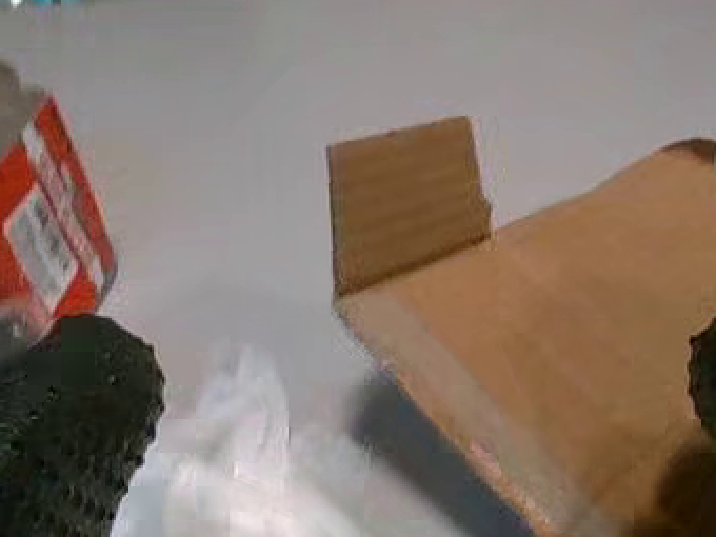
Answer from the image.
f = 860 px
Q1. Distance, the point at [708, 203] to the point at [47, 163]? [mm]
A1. 174mm.

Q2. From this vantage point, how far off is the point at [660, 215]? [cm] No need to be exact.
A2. 22cm.

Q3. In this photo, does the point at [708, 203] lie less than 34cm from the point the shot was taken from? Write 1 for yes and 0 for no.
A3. 1

